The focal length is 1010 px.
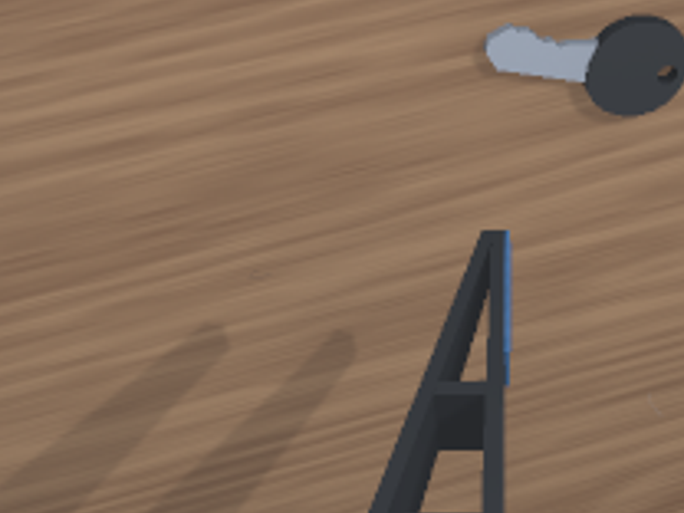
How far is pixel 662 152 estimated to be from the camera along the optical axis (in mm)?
192

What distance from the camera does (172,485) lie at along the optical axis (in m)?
0.239

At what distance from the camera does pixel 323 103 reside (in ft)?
0.582

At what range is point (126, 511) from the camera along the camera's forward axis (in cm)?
24.3
